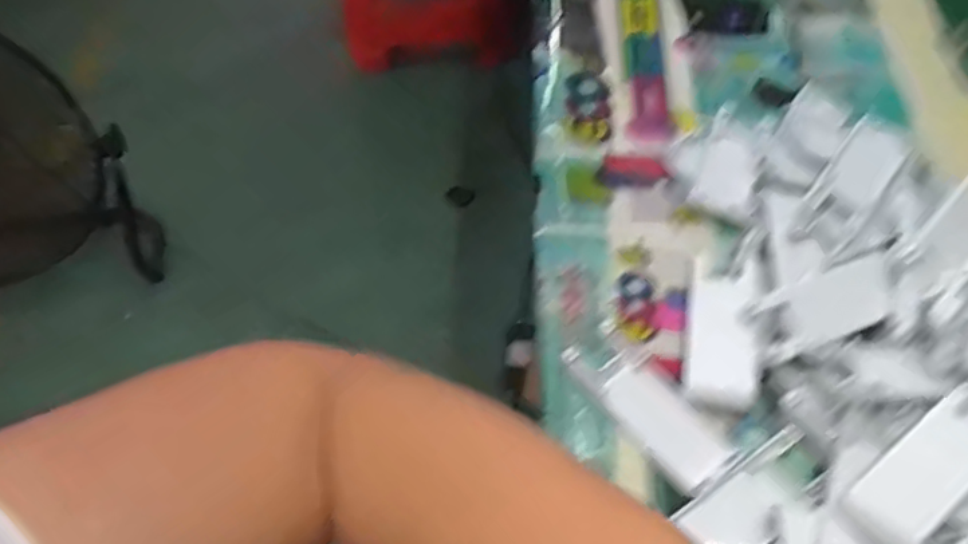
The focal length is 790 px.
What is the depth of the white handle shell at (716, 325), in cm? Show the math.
Edge pixels: (750, 259), (738, 412)
Actual size ≈ 9.1 cm
Size in pixels = sqrt((750 - 738)^2 + (412 - 259)^2) = 153 px
Depth = focal length * actual size / size in pixels = 790 * 9.1 / 153 = 47.0 cm
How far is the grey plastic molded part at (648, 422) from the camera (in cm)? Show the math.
Edge pixels: (572, 346), (709, 481)
Actual size ≈ 10.8 cm
Size in pixels = sqrt((709 - 572)^2 + (481 - 346)^2) = 192 px
Depth = focal length * actual size / size in pixels = 790 * 10.8 / 192 = 44.4 cm
